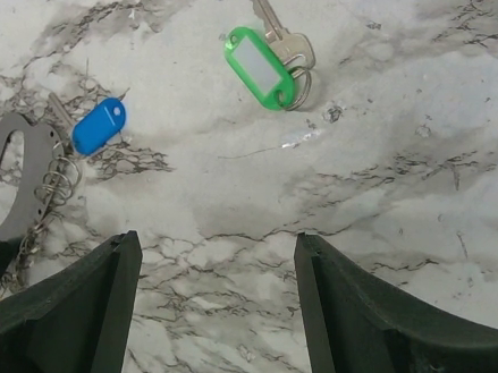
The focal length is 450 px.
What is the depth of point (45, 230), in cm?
33.1
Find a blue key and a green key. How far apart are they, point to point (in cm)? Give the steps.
Blue key: at (104, 121), depth ≈ 28.4 cm
Green key: at (253, 59), depth ≈ 22.7 cm
Offset in the image plane ≈ 9.5 cm
Depth offset = 28.4 - 22.7 = 5.7 cm
Total distance = sqrt(offset in the image plane^2 + depth offset^2) = sqrt(9.5^2 + 5.7^2) = 11.1 cm
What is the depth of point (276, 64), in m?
0.221
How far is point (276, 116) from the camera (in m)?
0.231
